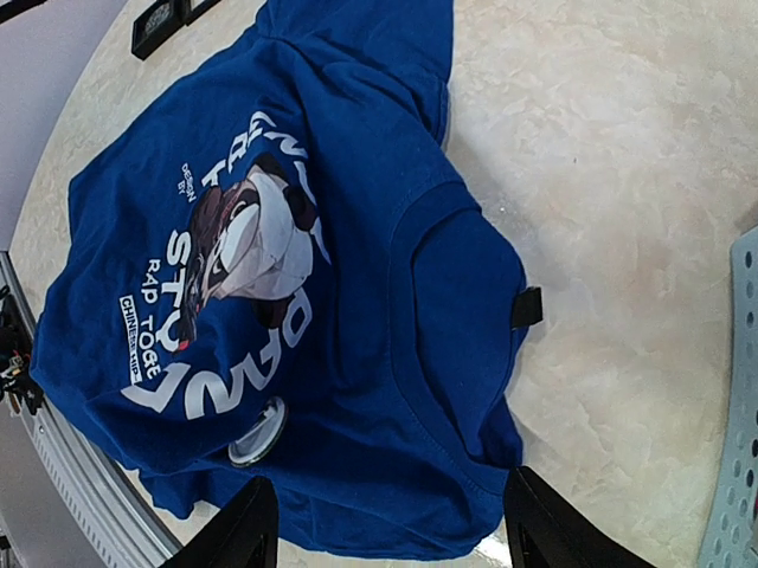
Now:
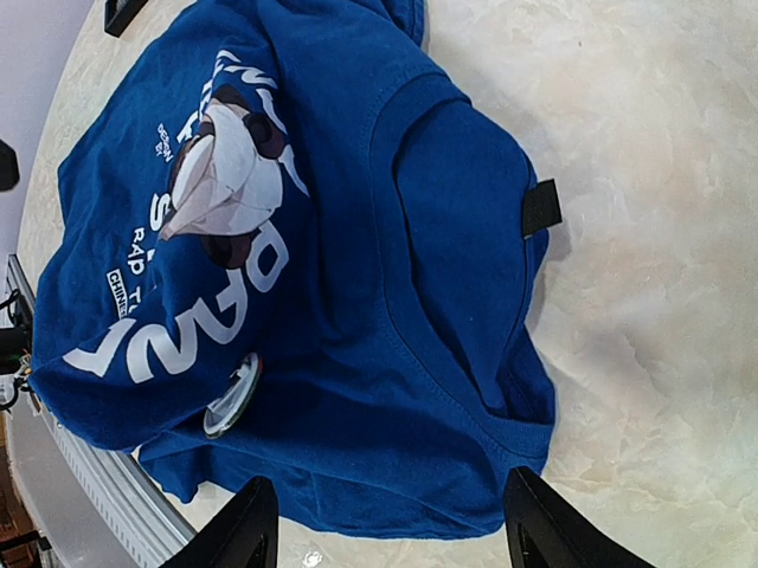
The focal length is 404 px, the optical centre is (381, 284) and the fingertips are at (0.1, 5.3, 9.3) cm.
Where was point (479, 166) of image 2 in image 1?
[482, 266]
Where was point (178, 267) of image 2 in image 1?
[232, 326]
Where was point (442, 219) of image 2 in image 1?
[447, 303]
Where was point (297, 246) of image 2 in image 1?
[319, 308]
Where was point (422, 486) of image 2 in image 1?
[408, 515]
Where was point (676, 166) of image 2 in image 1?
[639, 272]
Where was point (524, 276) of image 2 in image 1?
[508, 358]
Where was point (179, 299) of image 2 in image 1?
[233, 354]
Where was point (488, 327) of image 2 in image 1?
[475, 393]
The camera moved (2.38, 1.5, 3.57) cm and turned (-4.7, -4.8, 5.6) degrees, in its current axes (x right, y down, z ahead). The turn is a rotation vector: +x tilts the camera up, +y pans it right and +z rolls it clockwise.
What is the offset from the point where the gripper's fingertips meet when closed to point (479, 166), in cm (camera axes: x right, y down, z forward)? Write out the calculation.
Same point in image 1: (482, 266)
Lens distortion: too large to triangulate
Depth by eye ≈ 13.9 cm
Right of the camera ≈ 3.5 cm
Down from the camera ≈ -4.3 cm
From the fingertips = (right, down, depth) - fingertips = (3.5, -4.3, 13.9) - (0.1, 5.3, 9.3) = (3.4, -9.6, 4.6) cm
Between the fingers? no
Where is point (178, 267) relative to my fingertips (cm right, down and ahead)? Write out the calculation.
Same point in image 1: (232, 326)
Lens distortion: too large to triangulate
Depth by eye ≈ 12.8 cm
Right of the camera ≈ -7.1 cm
Down from the camera ≈ -0.6 cm
From the fingertips = (right, down, depth) - fingertips = (-7.1, -0.6, 12.8) - (0.1, 5.3, 9.3) = (-7.2, -5.9, 3.5) cm
Between the fingers? no
